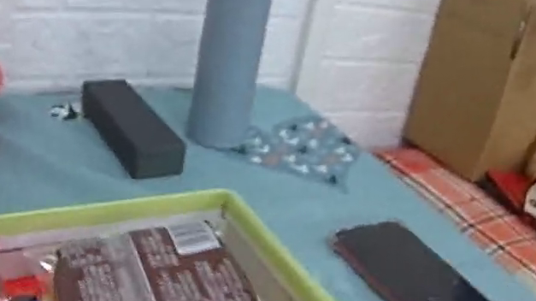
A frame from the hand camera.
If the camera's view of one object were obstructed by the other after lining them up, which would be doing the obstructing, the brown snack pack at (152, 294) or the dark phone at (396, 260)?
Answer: The brown snack pack
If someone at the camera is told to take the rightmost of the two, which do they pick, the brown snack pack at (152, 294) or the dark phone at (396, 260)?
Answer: The dark phone
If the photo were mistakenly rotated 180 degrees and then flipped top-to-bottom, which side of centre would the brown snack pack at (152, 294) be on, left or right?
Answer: Right
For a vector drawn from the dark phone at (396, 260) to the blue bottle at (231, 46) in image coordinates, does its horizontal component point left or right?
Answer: Left
